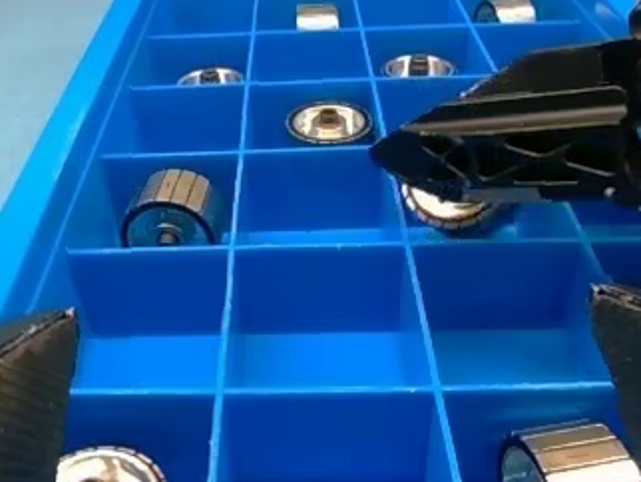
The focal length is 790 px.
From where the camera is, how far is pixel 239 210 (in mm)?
254

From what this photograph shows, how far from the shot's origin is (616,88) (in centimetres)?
20.3

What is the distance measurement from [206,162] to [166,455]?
11.7 centimetres

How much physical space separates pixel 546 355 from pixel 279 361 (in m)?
0.080

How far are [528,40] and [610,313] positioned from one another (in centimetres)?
30.4

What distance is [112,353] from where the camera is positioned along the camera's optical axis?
0.804 ft

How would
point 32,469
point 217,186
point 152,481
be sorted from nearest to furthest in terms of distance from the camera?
point 32,469 < point 152,481 < point 217,186

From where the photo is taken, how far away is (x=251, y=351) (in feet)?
0.803

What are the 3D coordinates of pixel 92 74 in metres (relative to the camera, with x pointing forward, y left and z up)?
(0.290, 0.086, 0.063)

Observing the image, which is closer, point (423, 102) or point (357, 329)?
point (357, 329)

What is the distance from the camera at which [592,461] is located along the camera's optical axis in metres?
0.177

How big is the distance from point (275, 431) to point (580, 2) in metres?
0.277

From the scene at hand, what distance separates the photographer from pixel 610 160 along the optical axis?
0.206m

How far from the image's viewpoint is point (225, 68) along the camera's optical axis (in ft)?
1.242

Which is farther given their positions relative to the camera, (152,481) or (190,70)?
(190,70)

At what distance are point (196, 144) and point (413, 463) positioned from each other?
18.3 cm

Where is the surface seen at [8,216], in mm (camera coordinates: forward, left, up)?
(211, 86, 7)

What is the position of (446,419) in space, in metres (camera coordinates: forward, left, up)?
(0.192, -0.030, -0.043)

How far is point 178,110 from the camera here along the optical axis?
33.0 cm

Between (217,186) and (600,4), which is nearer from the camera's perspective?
(217,186)

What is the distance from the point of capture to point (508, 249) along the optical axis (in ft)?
0.763

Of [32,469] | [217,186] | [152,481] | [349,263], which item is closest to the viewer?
[32,469]

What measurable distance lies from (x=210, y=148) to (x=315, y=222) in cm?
6.9
